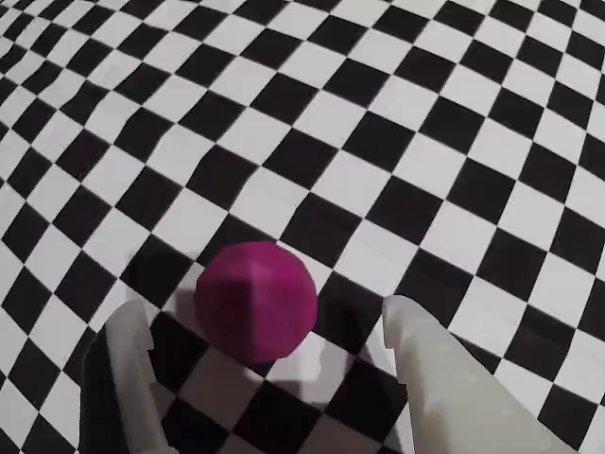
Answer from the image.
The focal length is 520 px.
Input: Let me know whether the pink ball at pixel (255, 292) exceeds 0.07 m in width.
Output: nope
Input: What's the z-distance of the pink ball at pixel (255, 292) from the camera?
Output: Estimated at 0.128 m.
